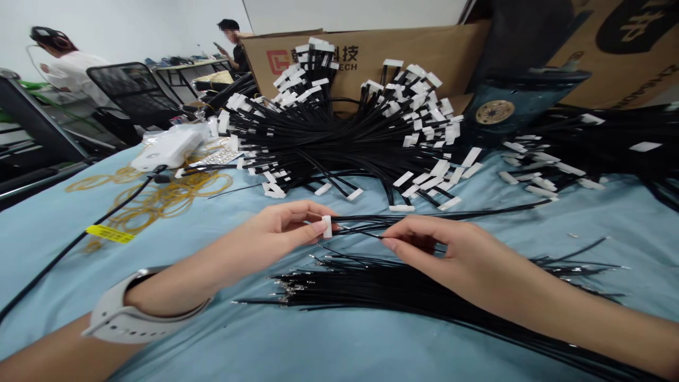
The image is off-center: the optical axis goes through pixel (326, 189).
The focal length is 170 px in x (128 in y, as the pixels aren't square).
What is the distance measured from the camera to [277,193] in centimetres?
24.2

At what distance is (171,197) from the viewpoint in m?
0.26

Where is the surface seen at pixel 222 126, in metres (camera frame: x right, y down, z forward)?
(-0.133, -0.107, 0.213)

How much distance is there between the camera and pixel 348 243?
0.19 metres

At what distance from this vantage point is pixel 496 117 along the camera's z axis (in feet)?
0.69

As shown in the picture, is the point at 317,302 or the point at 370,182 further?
the point at 370,182

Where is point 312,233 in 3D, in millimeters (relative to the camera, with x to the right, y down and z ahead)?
(-13, 54, 155)

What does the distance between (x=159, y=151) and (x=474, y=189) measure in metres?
0.51

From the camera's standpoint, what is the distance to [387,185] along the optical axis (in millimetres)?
238

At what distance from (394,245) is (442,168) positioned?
148 mm

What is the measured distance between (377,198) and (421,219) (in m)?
0.10

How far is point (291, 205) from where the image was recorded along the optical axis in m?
0.16

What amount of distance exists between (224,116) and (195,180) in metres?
0.15

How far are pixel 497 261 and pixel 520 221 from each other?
0.520ft

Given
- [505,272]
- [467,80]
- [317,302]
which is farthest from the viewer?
[467,80]

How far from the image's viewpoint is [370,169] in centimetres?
24.0

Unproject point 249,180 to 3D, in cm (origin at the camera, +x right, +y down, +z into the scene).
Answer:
(-12.4, -2.0, 27.1)

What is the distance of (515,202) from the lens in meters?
0.22

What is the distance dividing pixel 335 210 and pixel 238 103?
0.807 feet

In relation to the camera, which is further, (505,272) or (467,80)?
(467,80)

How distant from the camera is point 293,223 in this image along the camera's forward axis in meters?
0.18

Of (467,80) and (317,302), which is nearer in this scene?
(317,302)

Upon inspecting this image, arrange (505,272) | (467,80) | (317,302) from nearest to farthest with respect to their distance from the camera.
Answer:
(505,272), (317,302), (467,80)
